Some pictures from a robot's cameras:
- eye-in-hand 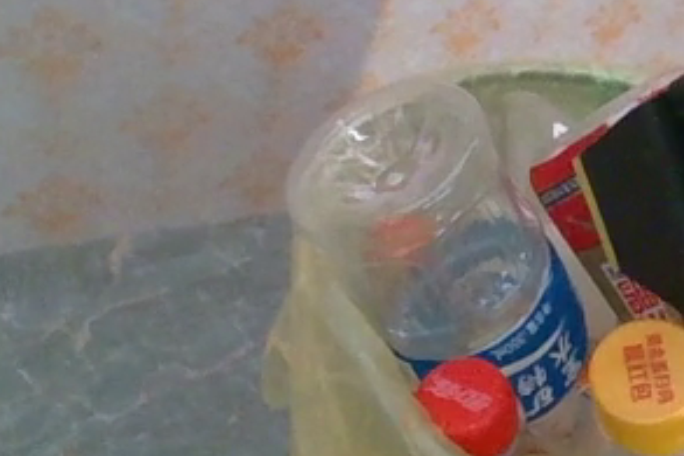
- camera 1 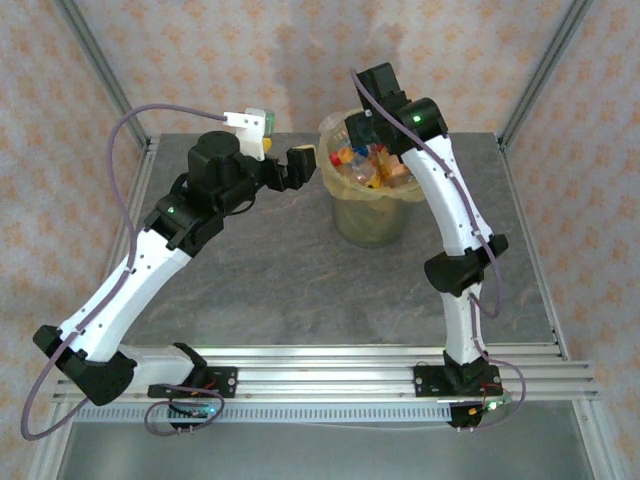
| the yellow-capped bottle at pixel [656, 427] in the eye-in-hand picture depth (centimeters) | 21.7 |
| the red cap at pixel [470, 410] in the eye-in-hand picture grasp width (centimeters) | 3.2 |
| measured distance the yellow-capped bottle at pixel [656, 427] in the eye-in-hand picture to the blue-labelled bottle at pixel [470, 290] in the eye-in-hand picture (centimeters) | 8.7 |
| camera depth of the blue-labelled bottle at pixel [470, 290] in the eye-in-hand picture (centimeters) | 28.7 |
